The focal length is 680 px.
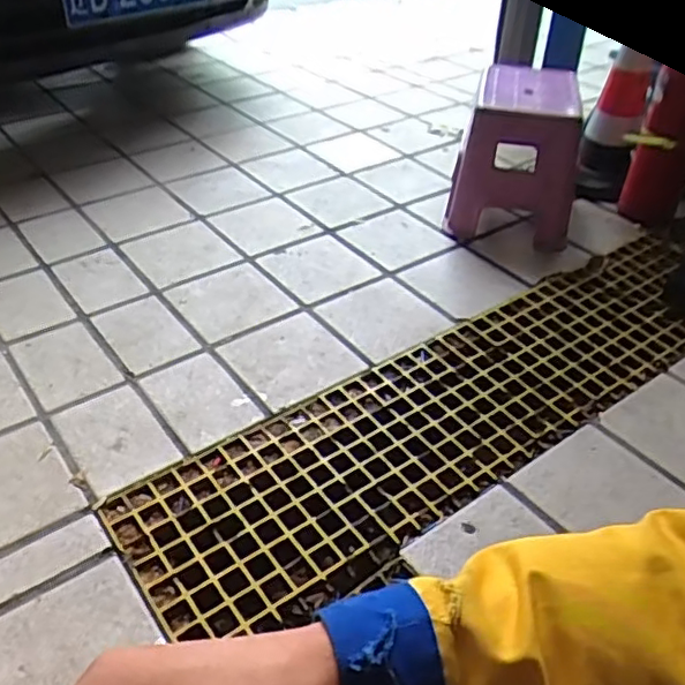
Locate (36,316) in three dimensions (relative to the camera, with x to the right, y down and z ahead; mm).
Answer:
(-589, -50, 1310)

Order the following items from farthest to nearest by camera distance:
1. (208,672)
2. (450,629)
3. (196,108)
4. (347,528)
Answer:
(196,108), (347,528), (450,629), (208,672)

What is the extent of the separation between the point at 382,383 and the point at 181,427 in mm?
343

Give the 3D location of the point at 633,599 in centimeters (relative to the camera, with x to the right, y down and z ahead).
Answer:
(13.4, 11.8, 31.4)

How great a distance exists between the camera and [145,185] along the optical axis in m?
1.74

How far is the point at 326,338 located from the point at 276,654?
0.98 metres

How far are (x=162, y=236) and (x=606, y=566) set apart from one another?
1354mm

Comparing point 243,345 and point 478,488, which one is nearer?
point 478,488

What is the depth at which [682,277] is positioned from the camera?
1379 millimetres

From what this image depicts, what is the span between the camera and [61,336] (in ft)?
4.12

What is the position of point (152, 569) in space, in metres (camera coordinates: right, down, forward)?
(-0.245, 0.293, 0.881)

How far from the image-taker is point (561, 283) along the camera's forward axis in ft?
4.65

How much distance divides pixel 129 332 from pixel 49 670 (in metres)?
0.62

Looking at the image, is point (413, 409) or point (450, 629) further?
point (413, 409)

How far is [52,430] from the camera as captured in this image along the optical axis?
3.482ft

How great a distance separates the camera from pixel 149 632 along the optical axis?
2.688 feet

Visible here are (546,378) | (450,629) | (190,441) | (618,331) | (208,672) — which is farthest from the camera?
(618,331)

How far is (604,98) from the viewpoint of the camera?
5.237 feet

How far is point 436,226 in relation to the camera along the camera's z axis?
1.60 meters

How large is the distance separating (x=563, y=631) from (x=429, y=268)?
1.19 m

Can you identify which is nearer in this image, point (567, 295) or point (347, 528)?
point (347, 528)

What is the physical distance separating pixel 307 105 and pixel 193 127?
1.270ft

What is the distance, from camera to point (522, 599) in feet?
1.03
